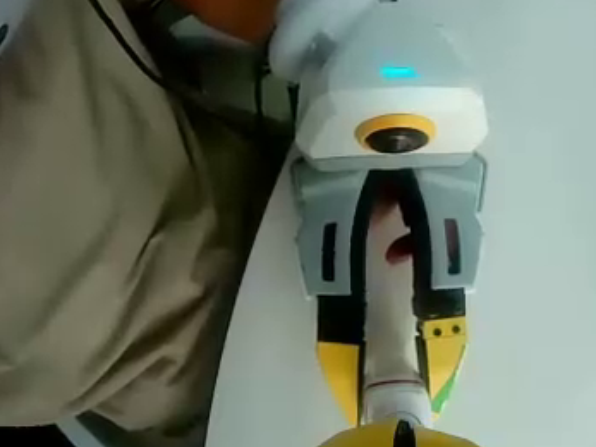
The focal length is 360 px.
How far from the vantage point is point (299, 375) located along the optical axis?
0.226 metres

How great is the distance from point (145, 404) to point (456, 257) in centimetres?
27.6

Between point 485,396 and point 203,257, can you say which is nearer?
point 485,396

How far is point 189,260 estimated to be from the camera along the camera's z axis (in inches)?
10.34

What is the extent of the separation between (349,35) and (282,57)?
0.027m

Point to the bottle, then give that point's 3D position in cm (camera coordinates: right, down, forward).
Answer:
(399,385), at (3.8, 6.6, 13.4)

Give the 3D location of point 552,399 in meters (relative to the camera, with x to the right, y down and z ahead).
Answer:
(0.169, 0.125, 0.186)

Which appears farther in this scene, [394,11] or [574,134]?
[574,134]

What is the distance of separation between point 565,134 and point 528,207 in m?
0.073

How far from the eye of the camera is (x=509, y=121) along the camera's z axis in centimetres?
22.8

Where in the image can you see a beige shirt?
(19, 172)

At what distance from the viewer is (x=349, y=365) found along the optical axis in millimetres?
156

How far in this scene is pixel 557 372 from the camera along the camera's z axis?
0.189 metres

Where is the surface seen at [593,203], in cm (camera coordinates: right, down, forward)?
(21.4, -1.9, 20.4)

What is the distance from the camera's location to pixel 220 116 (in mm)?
317

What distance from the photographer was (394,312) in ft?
0.726

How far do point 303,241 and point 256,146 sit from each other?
179mm

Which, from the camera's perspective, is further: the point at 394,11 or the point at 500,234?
the point at 500,234

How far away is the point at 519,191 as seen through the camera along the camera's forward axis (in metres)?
0.218
